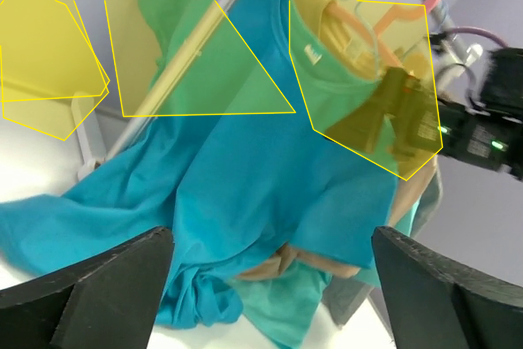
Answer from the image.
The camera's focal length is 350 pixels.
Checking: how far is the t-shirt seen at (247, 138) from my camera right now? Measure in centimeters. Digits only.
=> 50.0
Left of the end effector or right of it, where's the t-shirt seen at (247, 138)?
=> left
